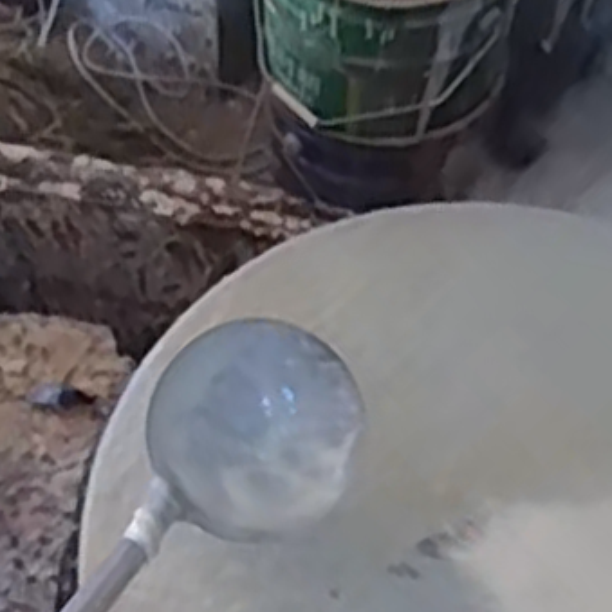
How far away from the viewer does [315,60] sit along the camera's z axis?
52.25 inches

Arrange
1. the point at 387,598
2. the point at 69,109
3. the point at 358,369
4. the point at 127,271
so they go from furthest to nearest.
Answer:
the point at 69,109 > the point at 127,271 > the point at 358,369 > the point at 387,598

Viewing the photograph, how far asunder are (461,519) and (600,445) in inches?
3.08

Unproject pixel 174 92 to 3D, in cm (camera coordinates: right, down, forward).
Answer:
(-21.0, -33.9, 187.9)

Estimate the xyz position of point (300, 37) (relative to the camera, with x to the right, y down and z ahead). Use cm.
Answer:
(-0.7, -29.4, 130.1)

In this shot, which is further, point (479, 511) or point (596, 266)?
point (596, 266)

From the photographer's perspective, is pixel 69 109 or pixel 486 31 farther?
pixel 69 109

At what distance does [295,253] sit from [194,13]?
47.31 inches

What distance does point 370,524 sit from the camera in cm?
56.2

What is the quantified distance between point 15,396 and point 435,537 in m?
0.445

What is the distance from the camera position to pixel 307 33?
1.284 meters

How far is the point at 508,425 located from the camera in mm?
589

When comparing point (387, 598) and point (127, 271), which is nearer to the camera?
point (387, 598)

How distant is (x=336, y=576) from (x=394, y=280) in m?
0.169

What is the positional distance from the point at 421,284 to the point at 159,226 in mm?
328

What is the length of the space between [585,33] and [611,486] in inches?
43.67

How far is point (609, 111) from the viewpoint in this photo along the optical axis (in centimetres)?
159.5

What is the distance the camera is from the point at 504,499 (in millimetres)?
570

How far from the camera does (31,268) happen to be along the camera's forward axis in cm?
105.6

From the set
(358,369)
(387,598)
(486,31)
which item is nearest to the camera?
(387,598)

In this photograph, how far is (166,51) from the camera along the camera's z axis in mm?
1856

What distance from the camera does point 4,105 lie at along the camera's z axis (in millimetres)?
1435

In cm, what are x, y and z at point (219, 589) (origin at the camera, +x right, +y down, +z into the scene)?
(-4.0, 13.1, 54.9)
